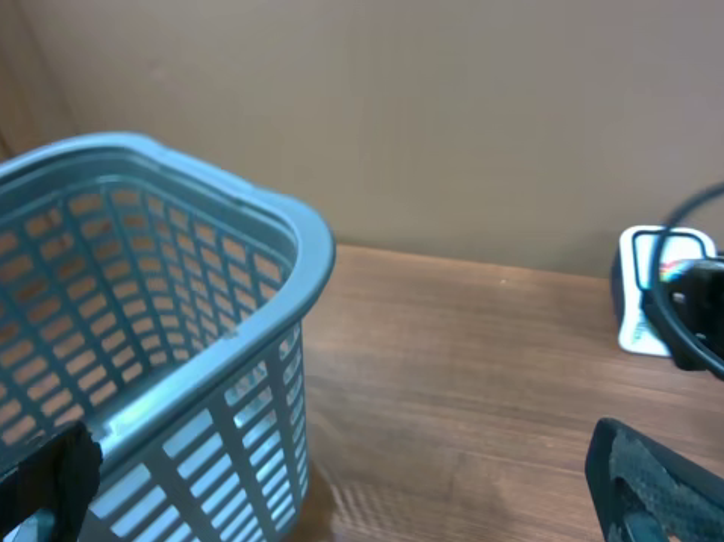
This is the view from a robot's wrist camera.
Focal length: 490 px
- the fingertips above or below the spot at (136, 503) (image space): above
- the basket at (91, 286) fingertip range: 16.3 inches
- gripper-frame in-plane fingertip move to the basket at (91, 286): 8.9 inches left; 5.2 inches down
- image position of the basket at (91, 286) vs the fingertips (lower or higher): higher
